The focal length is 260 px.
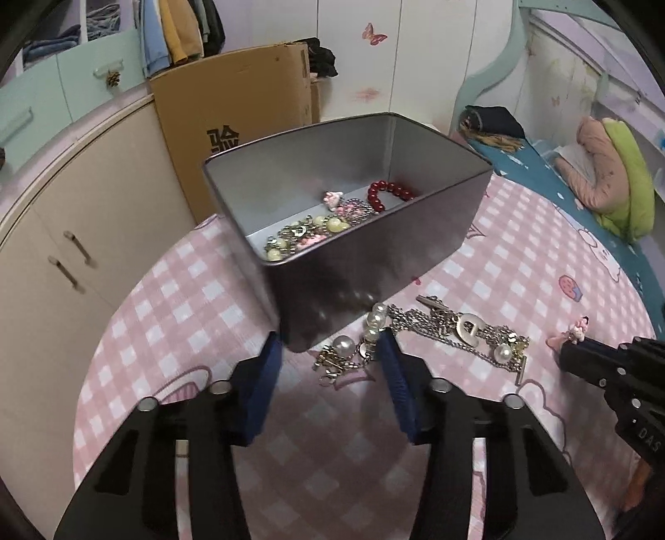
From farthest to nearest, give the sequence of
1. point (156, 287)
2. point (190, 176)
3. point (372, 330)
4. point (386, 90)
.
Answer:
1. point (386, 90)
2. point (190, 176)
3. point (156, 287)
4. point (372, 330)

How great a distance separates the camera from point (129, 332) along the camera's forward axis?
0.417ft

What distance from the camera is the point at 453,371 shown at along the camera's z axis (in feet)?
0.379

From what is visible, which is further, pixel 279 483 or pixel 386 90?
pixel 386 90

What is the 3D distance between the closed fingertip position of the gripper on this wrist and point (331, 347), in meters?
0.005

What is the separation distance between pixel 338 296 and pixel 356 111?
1.420 metres

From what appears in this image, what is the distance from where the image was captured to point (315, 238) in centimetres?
16.2

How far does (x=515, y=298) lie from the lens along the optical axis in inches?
5.55

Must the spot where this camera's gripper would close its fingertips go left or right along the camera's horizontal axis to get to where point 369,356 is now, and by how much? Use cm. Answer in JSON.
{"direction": "right", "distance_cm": 2.1}

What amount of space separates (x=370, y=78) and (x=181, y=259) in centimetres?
136.6

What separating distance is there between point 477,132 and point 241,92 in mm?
1097

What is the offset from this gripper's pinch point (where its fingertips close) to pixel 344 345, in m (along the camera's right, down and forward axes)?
(0.008, -0.001, -0.008)

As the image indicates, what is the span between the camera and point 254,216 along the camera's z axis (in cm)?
16.5

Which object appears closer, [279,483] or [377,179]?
[279,483]

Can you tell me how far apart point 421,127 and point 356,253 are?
126 mm

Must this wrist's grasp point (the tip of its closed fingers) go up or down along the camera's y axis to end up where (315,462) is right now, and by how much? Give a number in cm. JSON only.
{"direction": "down", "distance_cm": 4.7}

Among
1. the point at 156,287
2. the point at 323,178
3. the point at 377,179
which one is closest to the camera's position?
the point at 156,287

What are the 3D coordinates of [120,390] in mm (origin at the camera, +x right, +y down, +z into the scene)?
(-123, 68, 103)

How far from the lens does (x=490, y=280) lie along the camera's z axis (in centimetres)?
15.0

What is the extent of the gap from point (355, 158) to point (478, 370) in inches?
6.53

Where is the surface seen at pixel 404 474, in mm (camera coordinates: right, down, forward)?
(34, 89, 86)

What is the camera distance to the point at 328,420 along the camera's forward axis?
10.4cm

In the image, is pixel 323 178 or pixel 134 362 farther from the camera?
pixel 323 178

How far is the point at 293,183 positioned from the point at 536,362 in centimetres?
19.8

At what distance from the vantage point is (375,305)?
13.6cm

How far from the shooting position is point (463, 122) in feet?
3.449

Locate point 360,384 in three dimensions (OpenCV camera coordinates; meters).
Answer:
(0.015, 0.051, 0.115)
